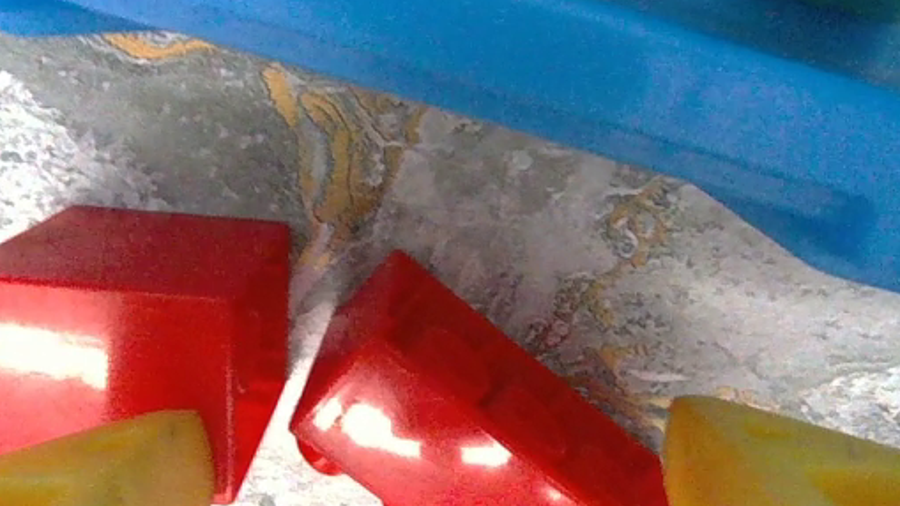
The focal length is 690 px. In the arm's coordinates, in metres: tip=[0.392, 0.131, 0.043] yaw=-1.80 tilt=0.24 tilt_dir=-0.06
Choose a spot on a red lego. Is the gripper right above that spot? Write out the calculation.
Red lego: pixel (483, 453)
Spot straight below the gripper: (436, 433)
Error right in the picture ≈ 0.007 m
Error up in the picture ≈ -0.002 m
Picture right, in the arm's axes = (cos(yaw), sin(yaw)) = (cos(-1.80), sin(-1.80)) = (-0.227, -0.974)
Picture up, in the arm's axes = (-sin(yaw), cos(yaw)) = (0.974, -0.227)
Move = error right × picture right + error up × picture up = 0.007 × (-0.227, -0.974) + (-0.002) × (0.974, -0.227) = (-0.004, -0.006) m
Target = tip + move = (0.392, 0.131) + (-0.004, -0.006) = (0.388, 0.125) m
Distance to move = √((-0.004)² + (-0.006)²) = 0.007 m
Lined up (within 0.02 m)? 0.007 < 0.02, so yes
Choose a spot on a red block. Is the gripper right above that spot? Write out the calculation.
Red block: pixel (101, 317)
Spot straight below the gripper: (436, 433)
Error right in the picture ≈ -0.044 m
Error up in the picture ≈ 0.016 m
Picture right, in the arm's axes = (cos(yaw), sin(yaw)) = (cos(-1.80), sin(-1.80)) = (-0.227, -0.974)
Picture up, in the arm's axes = (-sin(yaw), cos(yaw)) = (0.974, -0.227)
Move = error right × picture right + error up × picture up = -0.044 × (-0.227, -0.974) + 0.016 × (0.974, -0.227) = (0.026, 0.039) m
Target = tip + move = (0.392, 0.131) + (0.026, 0.039) = (0.418, 0.170) m
Distance to move = √(0.026² + 0.039²) = 0.047 m
Lined up (within 0.02 m)? 0.047 ≥ 0.02, so no
